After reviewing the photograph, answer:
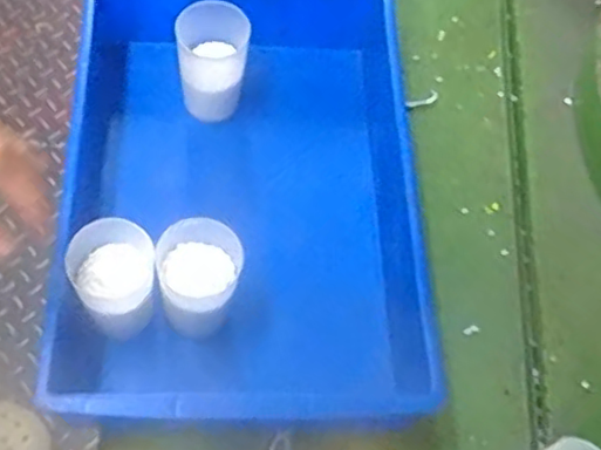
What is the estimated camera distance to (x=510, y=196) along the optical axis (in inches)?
28.18

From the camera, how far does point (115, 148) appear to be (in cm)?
69.1

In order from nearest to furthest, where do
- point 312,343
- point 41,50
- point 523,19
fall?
1. point 312,343
2. point 523,19
3. point 41,50

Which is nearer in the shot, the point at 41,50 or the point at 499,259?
the point at 499,259

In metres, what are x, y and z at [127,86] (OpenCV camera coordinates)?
(-0.165, -0.132, 0.717)

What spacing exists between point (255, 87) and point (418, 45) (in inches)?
7.06

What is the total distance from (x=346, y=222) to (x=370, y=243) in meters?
0.03

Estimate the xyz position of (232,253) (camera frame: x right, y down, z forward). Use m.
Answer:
(-0.051, 0.021, 0.568)

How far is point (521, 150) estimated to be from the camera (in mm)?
734

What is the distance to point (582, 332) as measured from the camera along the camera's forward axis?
2.112 ft

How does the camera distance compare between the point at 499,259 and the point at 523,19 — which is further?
the point at 523,19

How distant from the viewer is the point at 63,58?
4.109ft

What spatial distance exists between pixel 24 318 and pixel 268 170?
1.774 feet

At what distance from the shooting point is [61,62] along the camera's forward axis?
1250 millimetres

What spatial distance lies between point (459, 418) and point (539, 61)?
0.35 metres

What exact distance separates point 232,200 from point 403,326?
0.20 m

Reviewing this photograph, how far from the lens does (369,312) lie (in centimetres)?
60.0

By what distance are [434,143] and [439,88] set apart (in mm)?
62

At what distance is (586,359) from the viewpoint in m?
0.63

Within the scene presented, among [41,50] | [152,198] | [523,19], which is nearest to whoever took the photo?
[152,198]

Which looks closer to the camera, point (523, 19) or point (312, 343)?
point (312, 343)

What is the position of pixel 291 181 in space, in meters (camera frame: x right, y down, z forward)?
(-0.009, -0.040, 0.694)

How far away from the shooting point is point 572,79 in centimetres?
72.5
